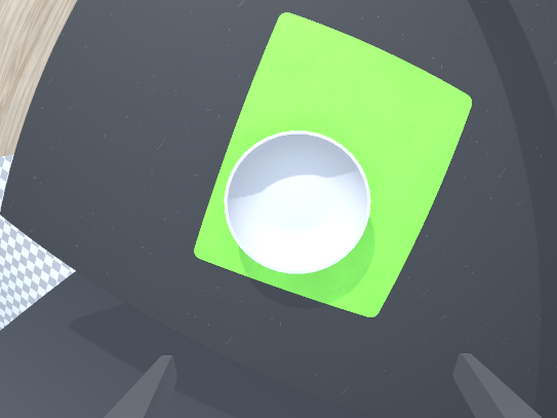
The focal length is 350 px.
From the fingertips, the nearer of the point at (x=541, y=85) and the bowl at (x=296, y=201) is the bowl.
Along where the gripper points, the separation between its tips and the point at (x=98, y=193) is 11.2 inches.
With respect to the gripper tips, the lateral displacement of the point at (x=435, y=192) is 6.1 inches right.
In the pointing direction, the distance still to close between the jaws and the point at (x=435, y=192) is 11.1 inches.
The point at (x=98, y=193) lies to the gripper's left.
